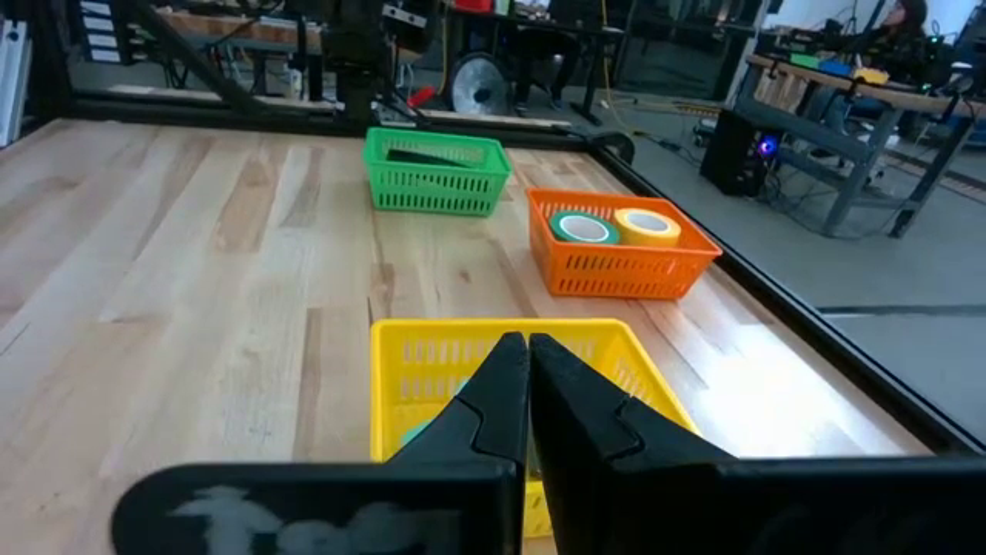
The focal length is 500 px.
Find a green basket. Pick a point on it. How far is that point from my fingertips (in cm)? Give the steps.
Where the fingertips would meet: pixel (538, 362), depth ≈ 10.9 cm
Green basket: pixel (419, 187), depth ≈ 50.8 cm
Ahead = object depth − fingertip depth = 50.8 − 10.9 = 39.9 cm
Right of the fingertips ≈ -8.1 cm
Down from the fingertips ≈ -10.9 cm
Total distance = √(ahead² + right² + down²) = √(39.9² + (-8.1)² + (-10.9)²) = 42.1 cm
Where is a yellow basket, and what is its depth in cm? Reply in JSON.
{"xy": [429, 352], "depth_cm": 28.8}
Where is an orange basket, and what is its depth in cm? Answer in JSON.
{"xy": [587, 270], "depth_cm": 41.2}
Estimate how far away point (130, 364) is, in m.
0.30
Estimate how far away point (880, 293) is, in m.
2.45
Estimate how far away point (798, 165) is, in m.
3.26
